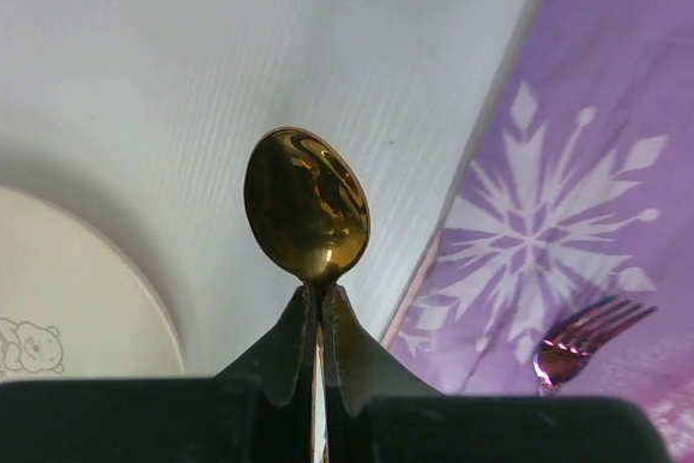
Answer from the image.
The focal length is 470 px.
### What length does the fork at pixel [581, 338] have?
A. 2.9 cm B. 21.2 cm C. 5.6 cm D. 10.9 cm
C

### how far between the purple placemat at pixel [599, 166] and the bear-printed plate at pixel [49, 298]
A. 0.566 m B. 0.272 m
B

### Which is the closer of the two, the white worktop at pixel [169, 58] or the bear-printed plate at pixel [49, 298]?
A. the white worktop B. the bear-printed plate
A

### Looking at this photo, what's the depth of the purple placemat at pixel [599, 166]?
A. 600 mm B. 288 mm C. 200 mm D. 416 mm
C

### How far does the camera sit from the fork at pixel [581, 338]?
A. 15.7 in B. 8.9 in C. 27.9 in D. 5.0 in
B

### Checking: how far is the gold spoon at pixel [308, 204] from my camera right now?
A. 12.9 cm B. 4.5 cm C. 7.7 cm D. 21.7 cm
A

